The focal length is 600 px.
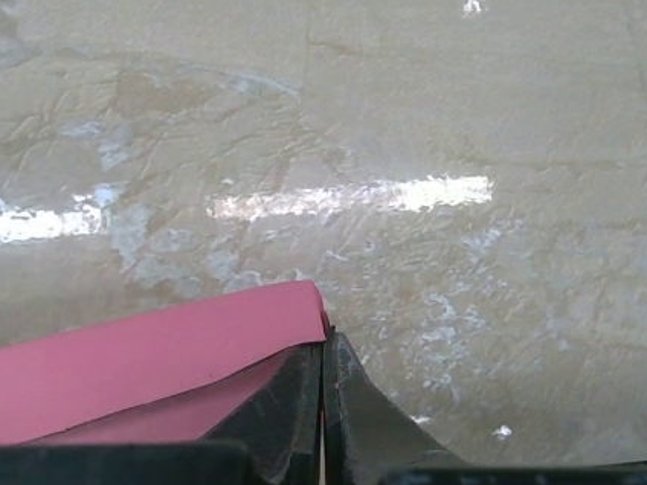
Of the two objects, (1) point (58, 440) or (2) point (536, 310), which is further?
(2) point (536, 310)

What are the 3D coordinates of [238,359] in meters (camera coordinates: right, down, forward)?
(-0.019, 0.027, 0.137)

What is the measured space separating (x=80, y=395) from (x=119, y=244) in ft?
0.330

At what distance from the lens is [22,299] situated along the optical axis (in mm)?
223

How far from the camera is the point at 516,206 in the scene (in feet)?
0.774

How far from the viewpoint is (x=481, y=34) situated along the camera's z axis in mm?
244

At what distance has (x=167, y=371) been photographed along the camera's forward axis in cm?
13.6

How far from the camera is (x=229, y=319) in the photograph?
13.8cm

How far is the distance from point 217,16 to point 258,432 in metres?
0.197

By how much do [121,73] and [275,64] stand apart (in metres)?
0.060

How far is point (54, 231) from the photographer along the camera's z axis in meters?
0.227

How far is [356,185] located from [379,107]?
0.032 meters

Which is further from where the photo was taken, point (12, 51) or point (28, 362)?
point (12, 51)

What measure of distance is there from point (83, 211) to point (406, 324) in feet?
0.427

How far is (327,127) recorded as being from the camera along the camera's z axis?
0.236 metres

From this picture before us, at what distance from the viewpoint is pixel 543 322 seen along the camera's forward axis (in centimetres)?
23.1

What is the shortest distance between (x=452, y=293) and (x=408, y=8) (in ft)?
0.376

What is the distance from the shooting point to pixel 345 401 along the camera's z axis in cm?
9.6

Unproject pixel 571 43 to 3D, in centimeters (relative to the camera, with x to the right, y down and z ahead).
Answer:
(10.0, -8.0, 24.5)

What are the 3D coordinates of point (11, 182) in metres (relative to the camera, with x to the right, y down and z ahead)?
(-0.118, -0.023, 0.228)

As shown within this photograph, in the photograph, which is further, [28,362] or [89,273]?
[89,273]
